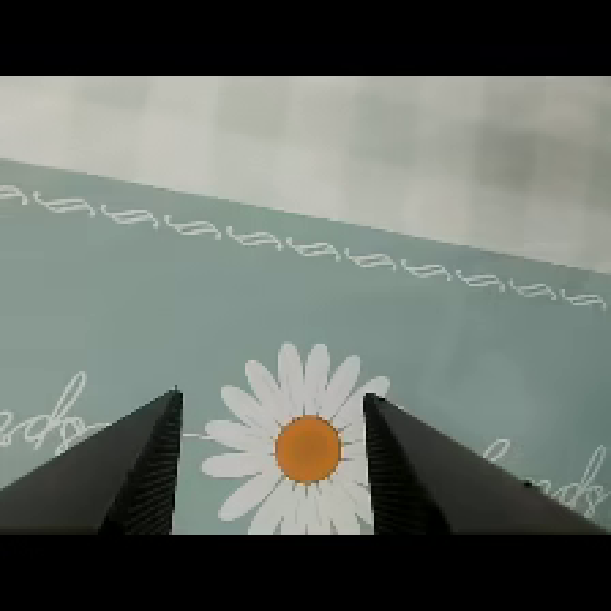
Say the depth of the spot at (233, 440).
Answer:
about 36.4 centimetres
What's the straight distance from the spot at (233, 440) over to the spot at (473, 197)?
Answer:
about 20.4 centimetres
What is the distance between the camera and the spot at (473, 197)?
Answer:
about 39.9 centimetres
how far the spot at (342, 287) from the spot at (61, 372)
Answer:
about 16.3 centimetres
